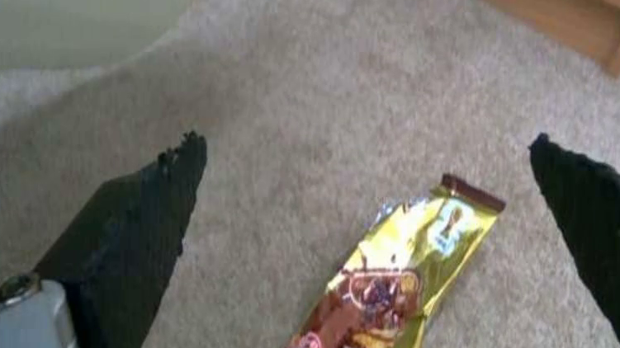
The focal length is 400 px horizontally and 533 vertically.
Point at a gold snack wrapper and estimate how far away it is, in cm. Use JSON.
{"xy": [387, 292], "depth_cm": 26.3}
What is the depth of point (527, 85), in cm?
44.7
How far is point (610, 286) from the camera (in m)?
0.09
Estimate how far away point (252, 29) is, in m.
0.45
